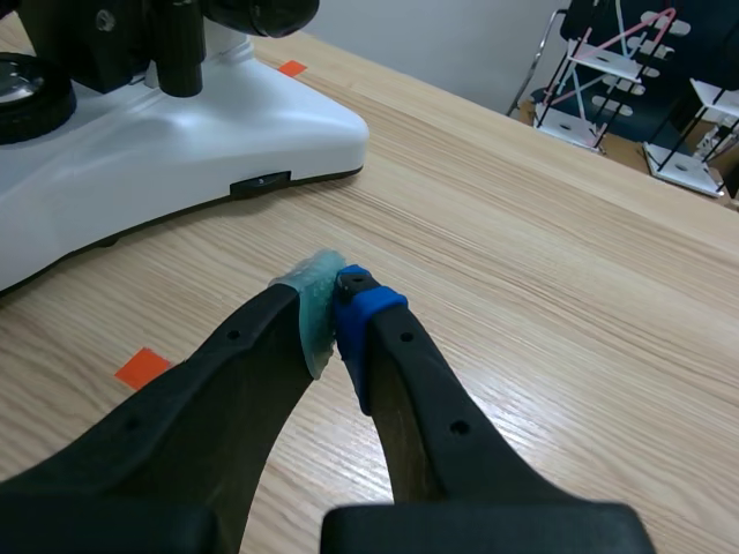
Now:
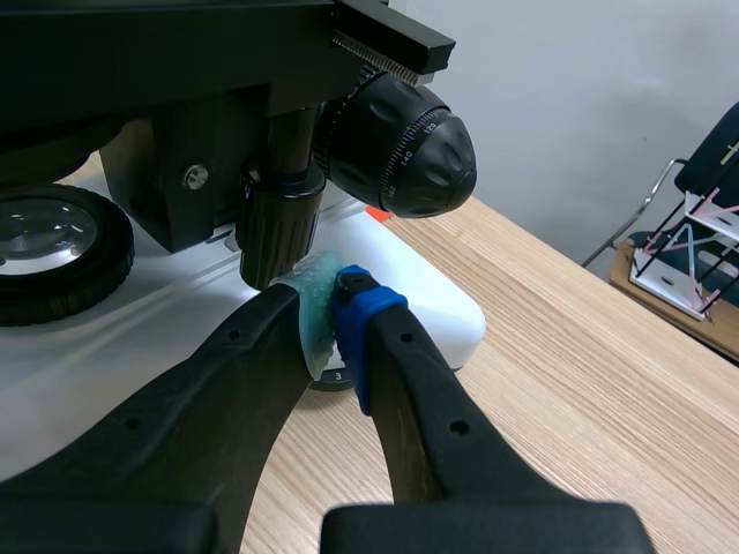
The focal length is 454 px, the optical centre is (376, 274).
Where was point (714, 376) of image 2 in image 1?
[564, 156]
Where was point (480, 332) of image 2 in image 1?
[363, 135]
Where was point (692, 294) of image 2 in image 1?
[586, 134]
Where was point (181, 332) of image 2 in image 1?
[129, 145]
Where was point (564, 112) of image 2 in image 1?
out of view
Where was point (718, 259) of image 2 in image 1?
[605, 99]
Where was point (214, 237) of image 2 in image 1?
[134, 81]
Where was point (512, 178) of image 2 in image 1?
[415, 60]
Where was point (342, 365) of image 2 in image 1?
[261, 172]
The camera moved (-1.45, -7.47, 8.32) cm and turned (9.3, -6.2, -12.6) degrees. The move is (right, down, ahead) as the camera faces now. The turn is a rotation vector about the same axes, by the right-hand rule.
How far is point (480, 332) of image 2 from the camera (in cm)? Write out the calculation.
In image 1: (363, 135)
Lens distortion: small
Corrected for the turn = (363, 135) rotated by (-9.3, 6.2, 12.6) degrees = (433, 217)
Parallax in y = 217 - 332 = -115 px
Pixels from centre = 217 - 274 = -57 px
Depth = (focal length · move down - pixels from centre · move ahead) / parallax = (454 · (-7.47) - (-57) · 8.32) / (-115) = (-3391.38 - (-474.24)) / (-115) = -2917.14 / (-115) = 25.4 cm
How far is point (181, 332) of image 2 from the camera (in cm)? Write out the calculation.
In image 1: (129, 145)
Lens distortion: small
Corrected for the turn = (129, 145) rotated by (-9.3, 6.2, 12.6) degrees = (220, 185)
Parallax in y = 185 - 332 = -147 px
Pixels from centre = 185 - 274 = -89 px
Depth = (focal length · move down - pixels from centre · move ahead) / parallax = (454 · (-7.47) - (-89) · 8.32) / (-147) = (-3391.38 - (-740.48)) / (-147) = -2650.9 / (-147) = 18.0 cm
